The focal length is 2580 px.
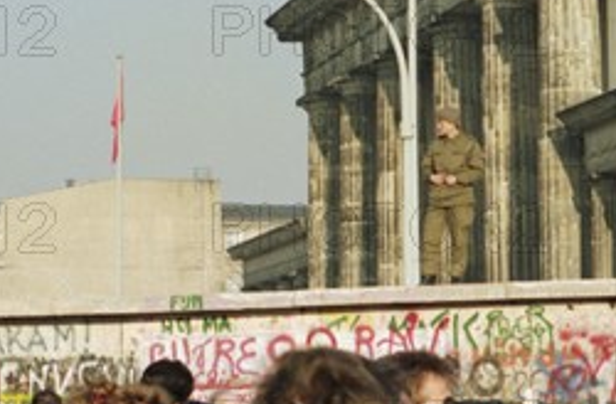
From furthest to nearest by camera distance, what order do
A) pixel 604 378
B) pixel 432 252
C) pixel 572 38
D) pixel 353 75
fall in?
pixel 353 75 > pixel 572 38 > pixel 432 252 > pixel 604 378

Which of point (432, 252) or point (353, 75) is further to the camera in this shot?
point (353, 75)

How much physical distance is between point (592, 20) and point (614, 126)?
4163mm

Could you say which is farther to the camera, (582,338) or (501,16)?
(501,16)

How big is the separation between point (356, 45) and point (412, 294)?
54.1 meters

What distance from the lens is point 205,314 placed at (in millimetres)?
23403

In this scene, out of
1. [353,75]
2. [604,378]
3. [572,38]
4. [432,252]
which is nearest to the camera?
[604,378]

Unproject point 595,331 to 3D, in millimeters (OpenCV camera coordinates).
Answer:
(2663, 1203, 23898)

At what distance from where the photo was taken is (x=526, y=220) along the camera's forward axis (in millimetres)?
61535

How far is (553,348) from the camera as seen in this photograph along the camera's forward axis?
23.8 meters

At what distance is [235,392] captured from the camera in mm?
23166

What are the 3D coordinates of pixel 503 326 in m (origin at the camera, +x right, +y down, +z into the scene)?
(1.82, 1.16, 23.99)

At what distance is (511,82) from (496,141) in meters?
1.47

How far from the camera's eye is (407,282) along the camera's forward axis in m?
28.7

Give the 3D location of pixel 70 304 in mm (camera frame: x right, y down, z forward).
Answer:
(-2125, 912, 23310)

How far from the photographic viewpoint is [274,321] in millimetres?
23669

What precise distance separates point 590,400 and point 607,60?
38.0m

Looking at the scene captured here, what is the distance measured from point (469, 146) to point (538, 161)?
3294cm

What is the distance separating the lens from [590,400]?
78.5 ft

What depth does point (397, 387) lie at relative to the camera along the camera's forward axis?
503 cm

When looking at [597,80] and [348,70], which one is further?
[348,70]

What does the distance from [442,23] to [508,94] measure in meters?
5.98

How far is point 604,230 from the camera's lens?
57484mm
